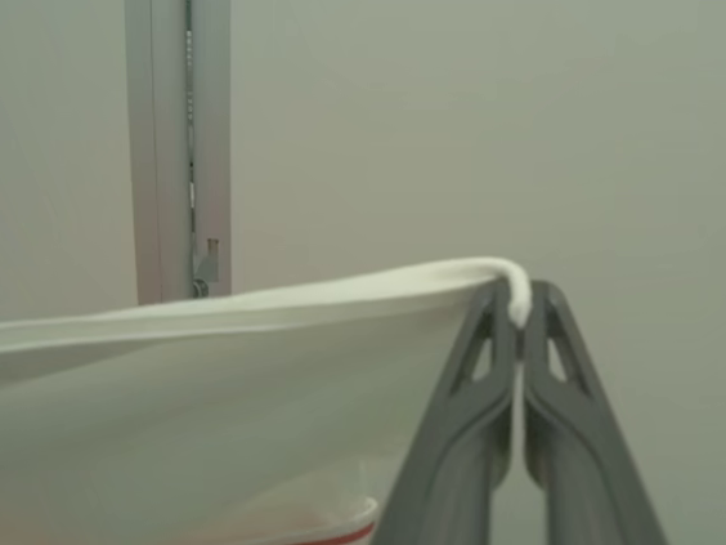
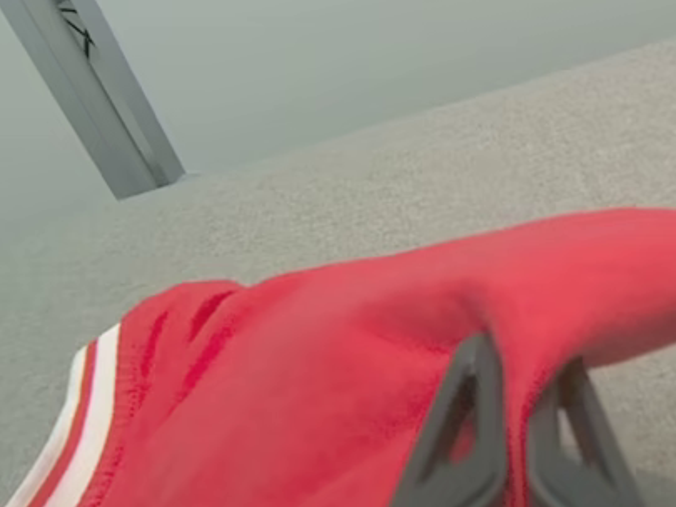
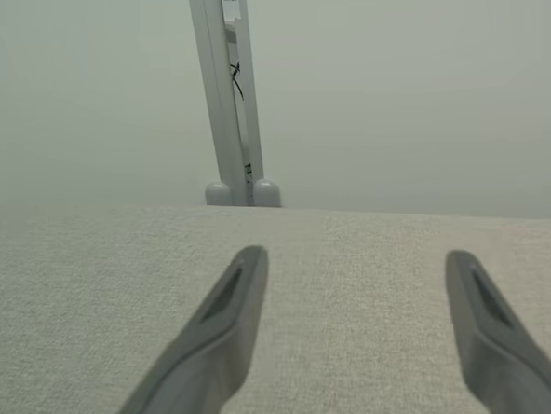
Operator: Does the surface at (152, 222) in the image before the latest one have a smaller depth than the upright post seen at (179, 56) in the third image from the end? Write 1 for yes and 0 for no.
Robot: 1
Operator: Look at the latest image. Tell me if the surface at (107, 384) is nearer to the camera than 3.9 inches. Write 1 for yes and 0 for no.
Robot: 0
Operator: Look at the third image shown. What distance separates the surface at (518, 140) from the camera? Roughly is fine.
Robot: 23 inches
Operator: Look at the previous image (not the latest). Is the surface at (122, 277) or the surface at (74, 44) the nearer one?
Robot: the surface at (122, 277)
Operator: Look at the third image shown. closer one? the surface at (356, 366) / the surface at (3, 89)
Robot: the surface at (356, 366)
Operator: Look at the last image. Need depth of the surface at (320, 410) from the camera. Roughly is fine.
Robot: 8 inches
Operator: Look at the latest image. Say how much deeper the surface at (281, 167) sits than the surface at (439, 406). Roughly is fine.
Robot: 20 inches
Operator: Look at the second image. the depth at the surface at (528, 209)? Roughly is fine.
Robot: 12 inches
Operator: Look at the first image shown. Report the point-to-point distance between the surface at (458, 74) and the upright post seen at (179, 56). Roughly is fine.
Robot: 8 inches
